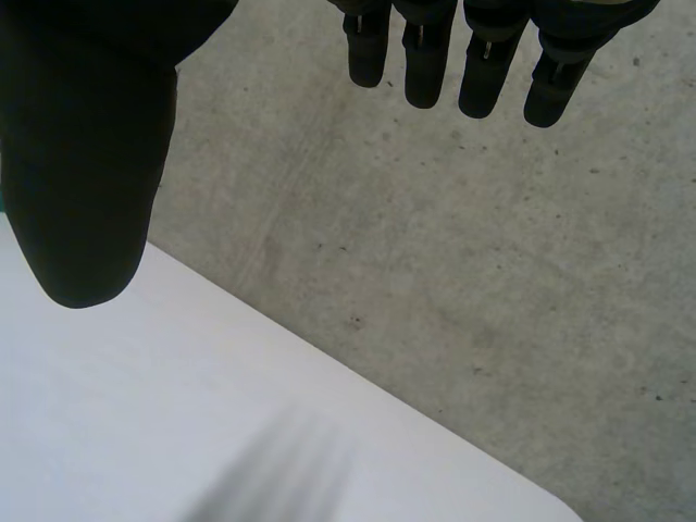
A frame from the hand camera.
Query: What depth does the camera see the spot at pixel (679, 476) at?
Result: approximately 61.2 cm
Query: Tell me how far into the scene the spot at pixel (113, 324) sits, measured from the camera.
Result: approximately 48.2 cm
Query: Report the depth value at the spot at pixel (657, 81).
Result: approximately 57.4 cm
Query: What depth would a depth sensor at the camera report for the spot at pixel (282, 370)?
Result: approximately 58.2 cm
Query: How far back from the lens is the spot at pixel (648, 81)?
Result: approximately 57.6 cm
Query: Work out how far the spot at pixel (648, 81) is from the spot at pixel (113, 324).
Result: approximately 75.1 cm
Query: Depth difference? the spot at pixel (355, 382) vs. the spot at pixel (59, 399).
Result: approximately 31.7 cm
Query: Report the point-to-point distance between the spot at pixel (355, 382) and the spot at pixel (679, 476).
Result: approximately 48.4 cm
